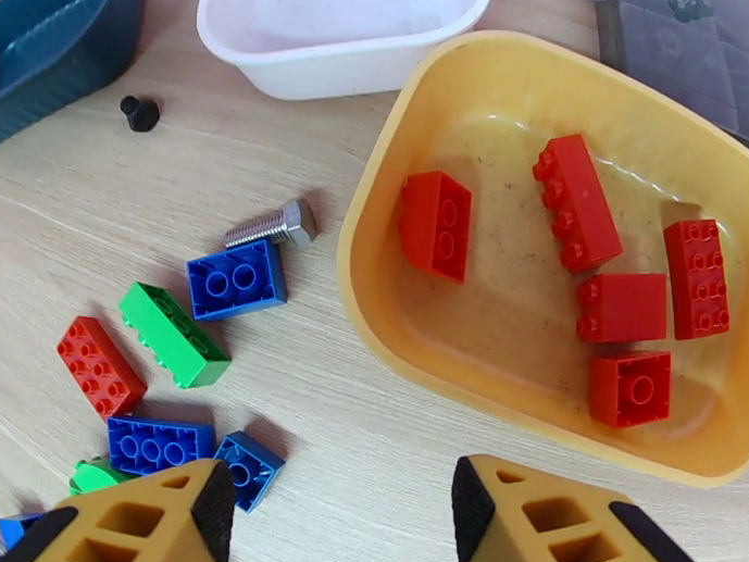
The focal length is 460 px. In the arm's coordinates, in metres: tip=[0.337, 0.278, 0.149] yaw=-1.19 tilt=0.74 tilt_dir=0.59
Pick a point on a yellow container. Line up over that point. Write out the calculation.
Yellow container: pixel (489, 341)
Where the gripper would land: (391, 415)
Gap right in the picture: about 0.051 m
Gap up in the picture: about 0.037 m
Picture right, in the arm's axes = (cos(yaw), sin(yaw)) = (cos(-1.19), sin(-1.19)) = (0.372, -0.928)
Picture up, in the arm's axes = (-sin(yaw), cos(yaw)) = (0.928, 0.372)
Move = gap right * picture right + gap up * picture up = 0.051 * (0.372, -0.928) + 0.037 * (0.928, 0.372) = (0.053, -0.034) m
Goal = tip + move = (0.337, 0.278) + (0.053, -0.034) = (0.390, 0.244) m
Length of the move = sqrt(0.053^2 + (-0.034)^2) = 0.063 m
Lined up before the move (within 0.02 m)? 0.063 >= 0.02, so no
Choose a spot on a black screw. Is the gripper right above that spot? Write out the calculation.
Black screw: pixel (141, 112)
Where the gripper would land: (391, 415)
Gap right in the picture: about -0.156 m
Gap up in the picture: about 0.185 m
Picture right, in the arm's axes = (cos(yaw), sin(yaw)) = (cos(-1.19), sin(-1.19)) = (0.372, -0.928)
Picture up, in the arm's axes = (-sin(yaw), cos(yaw)) = (0.928, 0.372)
Move = gap right * picture right + gap up * picture up = -0.156 * (0.372, -0.928) + 0.185 * (0.928, 0.372) = (0.114, 0.214) m
Goal = tip + move = (0.337, 0.278) + (0.114, 0.214) = (0.451, 0.492) m
Length of the move = sqrt(0.114^2 + 0.214^2) = 0.242 m
Lined up (within 0.02 m)? 0.242 >= 0.02, so no
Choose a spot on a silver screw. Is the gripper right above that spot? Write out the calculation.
Silver screw: pixel (292, 225)
Where the gripper would land: (391, 415)
Gap right in the picture: about -0.046 m
Gap up in the picture: about 0.096 m
Picture right, in the arm's axes = (cos(yaw), sin(yaw)) = (cos(-1.19), sin(-1.19)) = (0.372, -0.928)
Picture up, in the arm's axes = (-sin(yaw), cos(yaw)) = (0.928, 0.372)
Move = gap right * picture right + gap up * picture up = -0.046 * (0.372, -0.928) + 0.096 * (0.928, 0.372) = (0.072, 0.078) m
Goal = tip + move = (0.337, 0.278) + (0.072, 0.078) = (0.409, 0.356) m
Length of the move = sqrt(0.072^2 + 0.078^2) = 0.106 m
Lined up (within 0.02 m)? 0.106 >= 0.02, so no
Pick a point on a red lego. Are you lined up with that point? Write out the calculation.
Red lego: pixel (583, 225)
Where the gripper would land: (391, 415)
Gap right in the picture: about 0.097 m
Gap up in the picture: about 0.085 m
Picture right, in the arm's axes = (cos(yaw), sin(yaw)) = (cos(-1.19), sin(-1.19)) = (0.372, -0.928)
Picture up, in the arm's axes = (-sin(yaw), cos(yaw)) = (0.928, 0.372)
Move = gap right * picture right + gap up * picture up = 0.097 * (0.372, -0.928) + 0.085 * (0.928, 0.372) = (0.115, -0.058) m
Goal = tip + move = (0.337, 0.278) + (0.115, -0.058) = (0.452, 0.220) m
Length of the move = sqrt(0.115^2 + (-0.058)^2) = 0.129 m
Lined up (within 0.02 m)? 0.129 >= 0.02, so no
